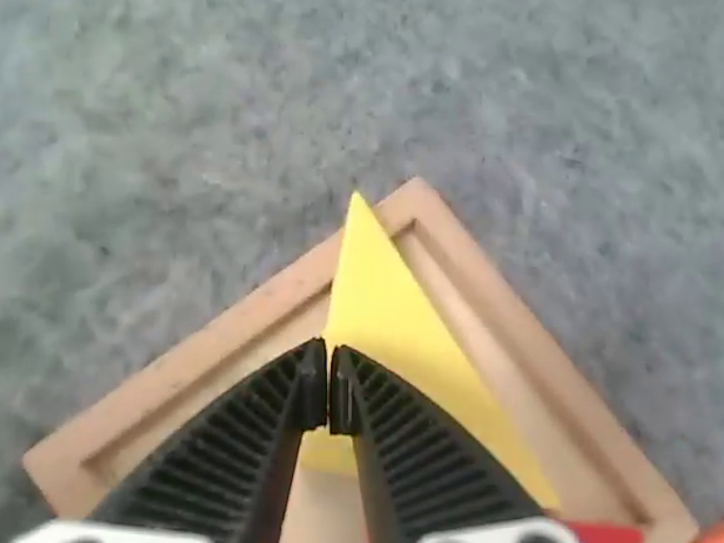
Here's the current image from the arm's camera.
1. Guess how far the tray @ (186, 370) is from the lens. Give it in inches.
5.6 inches
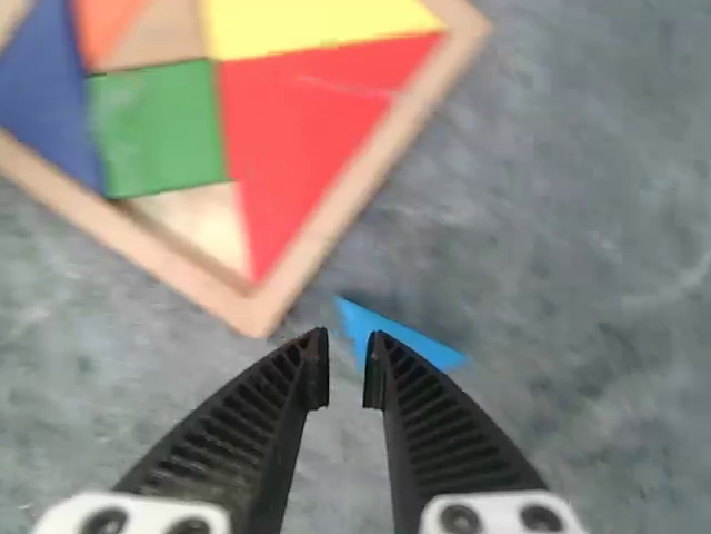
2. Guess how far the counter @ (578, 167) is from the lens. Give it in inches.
6.5 inches
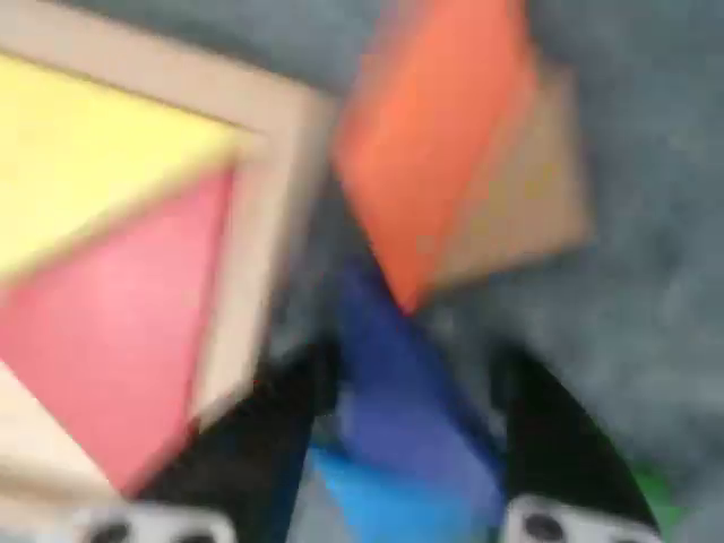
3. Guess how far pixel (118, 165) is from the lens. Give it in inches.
3.8 inches
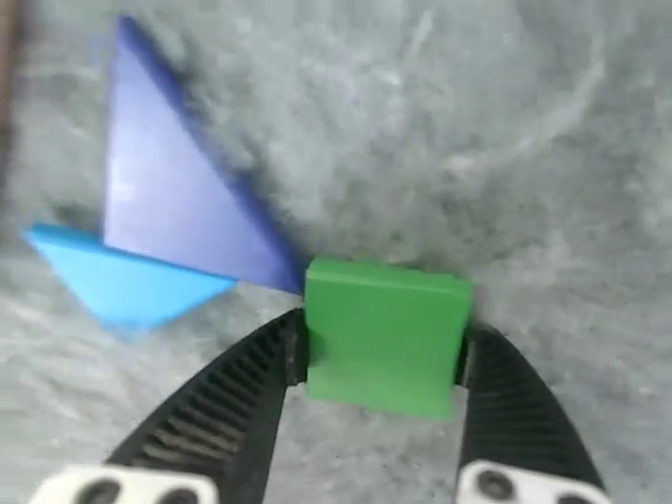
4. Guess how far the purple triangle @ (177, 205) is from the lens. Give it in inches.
4.1 inches
